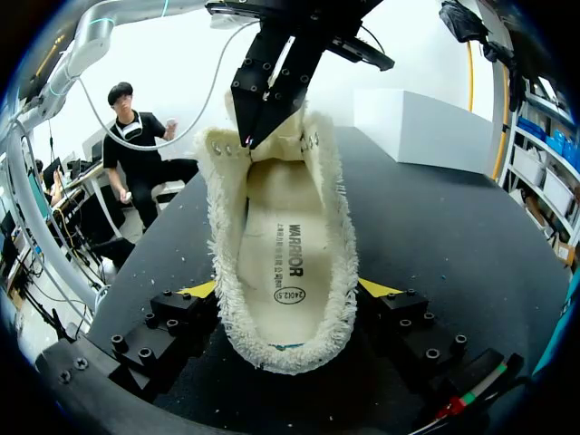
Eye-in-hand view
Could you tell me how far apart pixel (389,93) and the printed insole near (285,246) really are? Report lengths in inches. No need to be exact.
Pixel (389,93) and the printed insole near (285,246) are 15 inches apart.
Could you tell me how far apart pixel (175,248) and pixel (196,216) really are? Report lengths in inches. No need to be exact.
Pixel (175,248) and pixel (196,216) are 2 inches apart.
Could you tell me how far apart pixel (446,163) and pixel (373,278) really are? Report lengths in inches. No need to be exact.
Pixel (446,163) and pixel (373,278) are 14 inches apart.
